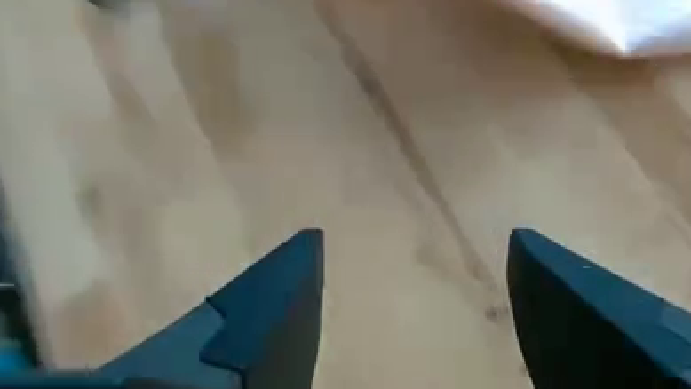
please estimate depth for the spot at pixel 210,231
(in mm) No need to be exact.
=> 311 millimeters.
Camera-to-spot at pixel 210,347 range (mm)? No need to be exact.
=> 65 millimeters.
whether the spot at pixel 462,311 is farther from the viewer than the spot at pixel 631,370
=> Yes.
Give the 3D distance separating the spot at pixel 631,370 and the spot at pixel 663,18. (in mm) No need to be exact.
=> 241 millimeters.
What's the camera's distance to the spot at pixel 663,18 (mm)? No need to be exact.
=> 254 millimeters.
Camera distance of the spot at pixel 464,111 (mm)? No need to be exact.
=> 278 millimeters.
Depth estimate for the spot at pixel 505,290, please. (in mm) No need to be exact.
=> 256 millimeters.
